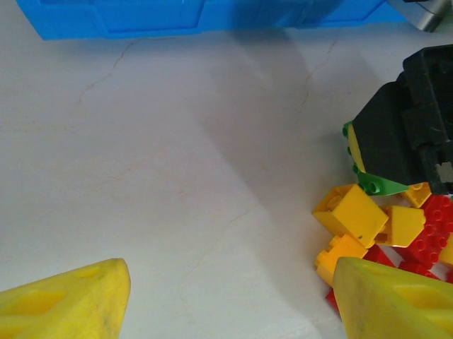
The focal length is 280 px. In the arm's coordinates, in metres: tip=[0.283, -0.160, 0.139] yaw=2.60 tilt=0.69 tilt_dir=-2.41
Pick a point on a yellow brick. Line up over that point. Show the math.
Yellow brick: pixel (347, 211)
Spot straight below the gripper: (193, 248)
Offset right in the picture ~ 0.111 m
Offset up in the picture ~ 0.026 m
Picture right, in the arm's axes = (cos(yaw), sin(yaw)) = (cos(2.60), sin(2.60)) = (-0.857, 0.516)
Picture up, in the arm's axes = (-sin(yaw), cos(yaw)) = (-0.516, -0.857)
Move = offset right * picture right + offset up * picture up = 0.111 * (-0.857, 0.516) + 0.026 * (-0.516, -0.857) = (-0.109, 0.035) m
Goal = tip + move = (0.283, -0.160) + (-0.109, 0.035) = (0.174, -0.125) m
Distance to move = sqrt((-0.109)**2 + 0.035**2) = 0.114 m
Already lined up (within 0.02 m)? 0.114 >= 0.02, so no
